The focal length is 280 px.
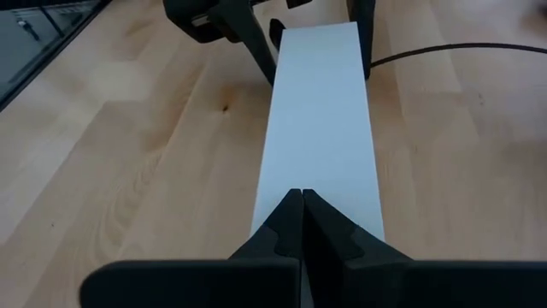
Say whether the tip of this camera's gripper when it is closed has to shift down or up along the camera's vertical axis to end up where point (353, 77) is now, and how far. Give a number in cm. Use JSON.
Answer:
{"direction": "up", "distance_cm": 5.8}

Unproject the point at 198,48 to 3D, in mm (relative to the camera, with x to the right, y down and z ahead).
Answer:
(-67, -92, 239)

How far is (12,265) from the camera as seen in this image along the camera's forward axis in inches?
6.19

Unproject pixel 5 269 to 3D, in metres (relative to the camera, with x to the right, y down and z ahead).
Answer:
(-0.154, 0.065, 0.157)

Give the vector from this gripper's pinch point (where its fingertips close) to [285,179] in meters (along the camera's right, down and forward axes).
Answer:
(-0.007, -0.009, 0.002)

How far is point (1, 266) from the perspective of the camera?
0.158 meters

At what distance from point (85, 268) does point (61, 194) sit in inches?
2.32

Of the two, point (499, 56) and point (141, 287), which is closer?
point (141, 287)

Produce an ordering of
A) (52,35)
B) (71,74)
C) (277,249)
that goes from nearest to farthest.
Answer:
(277,249) < (71,74) < (52,35)

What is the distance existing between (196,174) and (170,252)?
0.153 feet

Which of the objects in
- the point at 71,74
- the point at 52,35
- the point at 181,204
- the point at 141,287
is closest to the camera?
the point at 141,287

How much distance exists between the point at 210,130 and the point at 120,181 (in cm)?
6.6

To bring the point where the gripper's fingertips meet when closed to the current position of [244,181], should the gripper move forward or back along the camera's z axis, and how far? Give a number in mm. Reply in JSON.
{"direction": "forward", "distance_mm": 53}

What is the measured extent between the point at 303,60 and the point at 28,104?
243 mm

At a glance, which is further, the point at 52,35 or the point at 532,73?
the point at 52,35

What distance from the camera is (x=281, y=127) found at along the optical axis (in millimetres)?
127

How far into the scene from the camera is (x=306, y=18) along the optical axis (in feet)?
0.788

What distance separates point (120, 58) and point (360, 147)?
0.238 meters

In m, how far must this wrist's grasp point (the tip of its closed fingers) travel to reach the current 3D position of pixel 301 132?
0.032

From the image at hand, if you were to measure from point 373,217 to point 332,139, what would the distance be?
0.121 ft

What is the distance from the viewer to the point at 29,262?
157 mm

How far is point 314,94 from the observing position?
0.136m

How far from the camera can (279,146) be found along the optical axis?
0.394ft

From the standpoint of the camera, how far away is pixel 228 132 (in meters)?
0.184

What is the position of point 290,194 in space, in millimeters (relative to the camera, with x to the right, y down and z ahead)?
(5, 14, 97)

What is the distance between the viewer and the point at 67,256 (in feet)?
0.509
